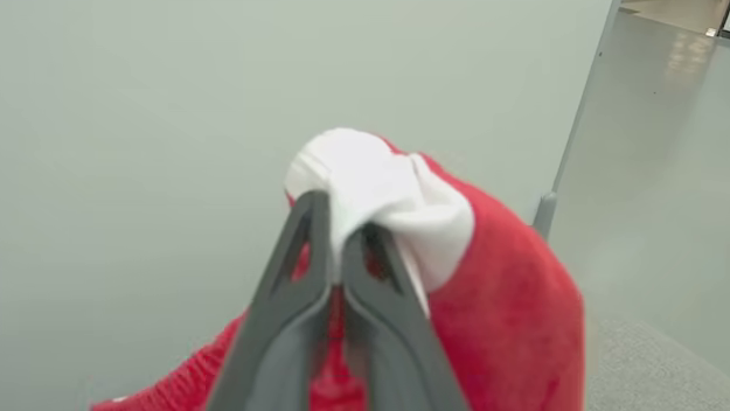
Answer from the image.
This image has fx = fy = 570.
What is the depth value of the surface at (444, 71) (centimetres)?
Estimated at 74.4 cm.
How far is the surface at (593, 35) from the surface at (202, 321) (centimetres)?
approx 72.2 cm
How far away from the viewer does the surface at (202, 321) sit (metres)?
I'd estimate 0.686 m.
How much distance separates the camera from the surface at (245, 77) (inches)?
That's 22.3 in.
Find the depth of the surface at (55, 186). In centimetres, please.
About 49.7 cm from the camera.
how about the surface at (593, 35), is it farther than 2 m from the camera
No.
